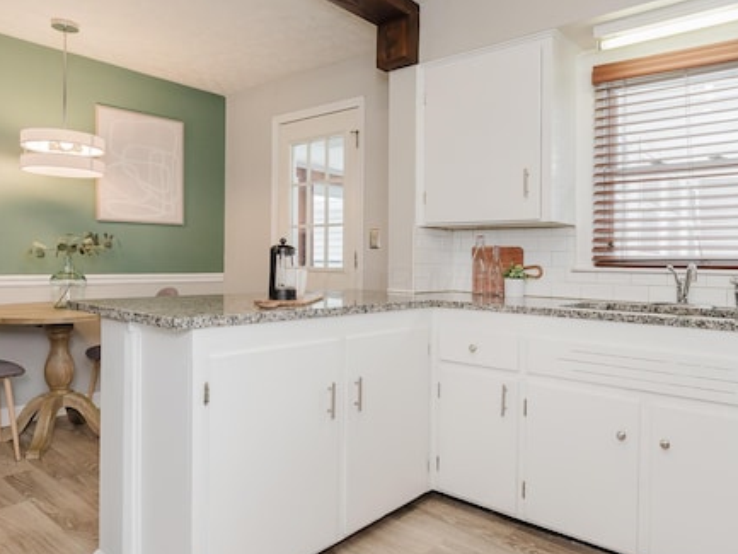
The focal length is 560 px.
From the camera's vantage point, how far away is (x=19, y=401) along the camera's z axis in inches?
153

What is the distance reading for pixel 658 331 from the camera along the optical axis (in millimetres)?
1920

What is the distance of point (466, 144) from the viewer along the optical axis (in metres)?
2.81

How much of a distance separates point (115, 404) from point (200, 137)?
337 cm

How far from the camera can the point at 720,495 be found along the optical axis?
1.78 m

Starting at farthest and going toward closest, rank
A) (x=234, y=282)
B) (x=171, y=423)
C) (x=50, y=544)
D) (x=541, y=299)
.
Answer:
1. (x=234, y=282)
2. (x=541, y=299)
3. (x=50, y=544)
4. (x=171, y=423)

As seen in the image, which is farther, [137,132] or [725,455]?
[137,132]

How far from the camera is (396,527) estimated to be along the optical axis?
7.65 feet

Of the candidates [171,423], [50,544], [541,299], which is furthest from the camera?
[541,299]

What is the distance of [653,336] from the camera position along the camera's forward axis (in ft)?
6.34

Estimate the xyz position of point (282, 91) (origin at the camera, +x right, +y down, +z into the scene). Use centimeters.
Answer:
(-67, -145, 443)

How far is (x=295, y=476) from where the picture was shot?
1.95 metres

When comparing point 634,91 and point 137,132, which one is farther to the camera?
point 137,132

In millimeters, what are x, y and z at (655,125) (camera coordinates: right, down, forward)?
(1337, -707, 2547)

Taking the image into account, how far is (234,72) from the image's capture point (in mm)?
4319

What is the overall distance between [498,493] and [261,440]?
3.61 feet

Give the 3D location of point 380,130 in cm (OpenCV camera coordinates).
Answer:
(9, -97, 374)

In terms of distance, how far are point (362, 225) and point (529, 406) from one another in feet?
6.45

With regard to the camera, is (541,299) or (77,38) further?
(77,38)

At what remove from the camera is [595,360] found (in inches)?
80.9

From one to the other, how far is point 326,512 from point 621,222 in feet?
6.14

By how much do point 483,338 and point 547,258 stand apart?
2.46 feet

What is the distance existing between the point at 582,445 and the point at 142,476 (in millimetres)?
1559
